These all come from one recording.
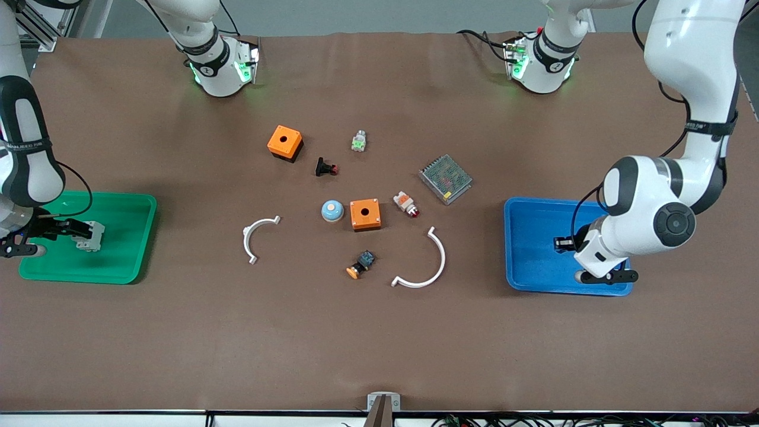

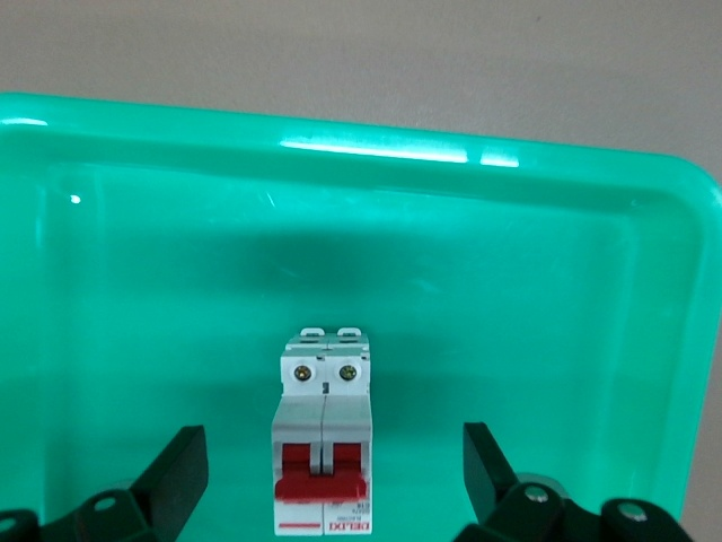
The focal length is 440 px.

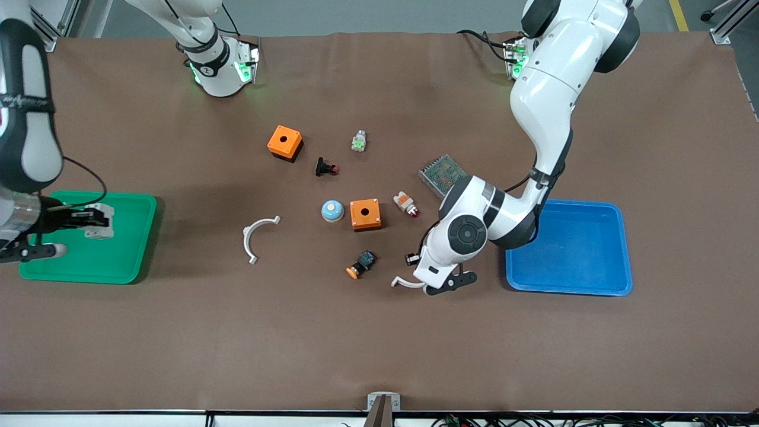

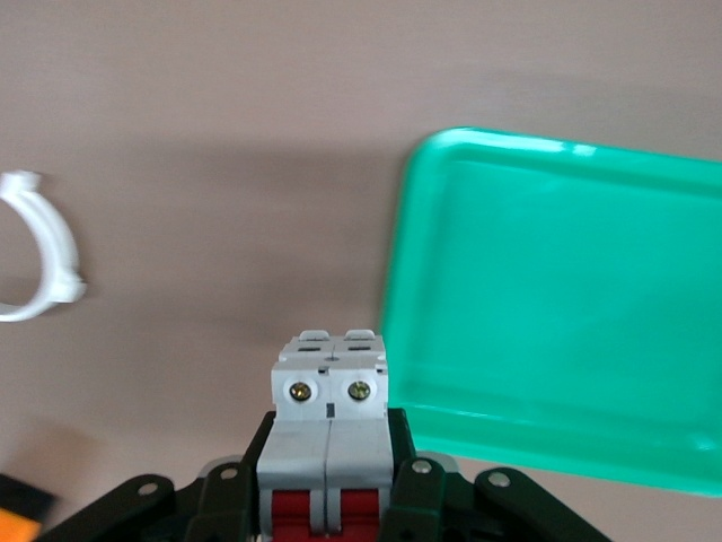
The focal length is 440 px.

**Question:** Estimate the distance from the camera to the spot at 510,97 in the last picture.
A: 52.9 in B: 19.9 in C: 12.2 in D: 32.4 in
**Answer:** C

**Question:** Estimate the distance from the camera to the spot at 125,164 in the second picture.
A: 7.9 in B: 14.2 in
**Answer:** A

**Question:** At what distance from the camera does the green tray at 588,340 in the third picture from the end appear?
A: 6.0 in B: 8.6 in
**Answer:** B

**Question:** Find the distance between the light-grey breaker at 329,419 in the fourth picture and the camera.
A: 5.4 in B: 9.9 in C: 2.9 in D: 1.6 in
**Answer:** A

